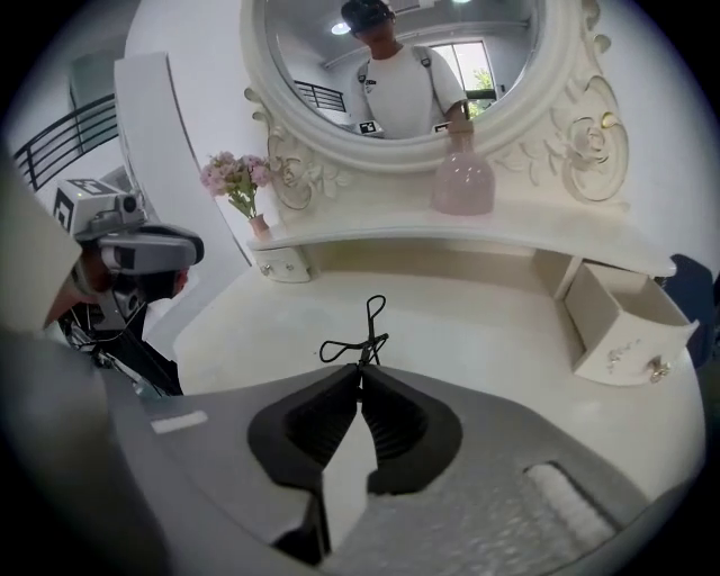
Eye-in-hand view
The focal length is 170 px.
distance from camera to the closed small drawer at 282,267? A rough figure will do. Looks like 31 cm.
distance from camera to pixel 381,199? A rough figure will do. Looks like 28 cm.
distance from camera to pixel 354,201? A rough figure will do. Looks like 31 cm.
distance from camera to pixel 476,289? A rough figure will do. Looks like 20 cm.
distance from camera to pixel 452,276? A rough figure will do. Looks like 24 cm.
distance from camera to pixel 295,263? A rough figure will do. Looks like 30 cm.
